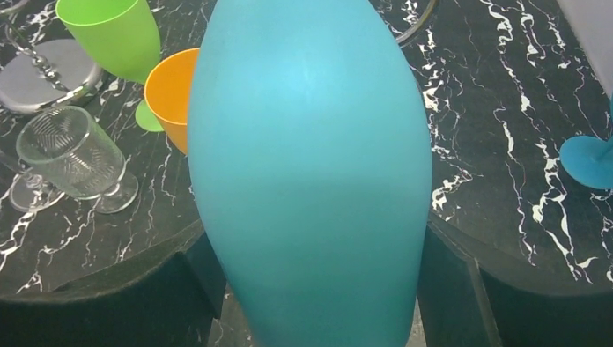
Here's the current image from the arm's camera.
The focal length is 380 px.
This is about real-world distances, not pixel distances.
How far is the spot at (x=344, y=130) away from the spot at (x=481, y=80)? 50.2 cm
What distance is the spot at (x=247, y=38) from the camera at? 8.1 cm
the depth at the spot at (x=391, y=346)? 12.0 cm
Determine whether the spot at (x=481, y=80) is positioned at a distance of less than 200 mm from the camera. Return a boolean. False
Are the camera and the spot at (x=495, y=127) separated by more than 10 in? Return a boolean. True
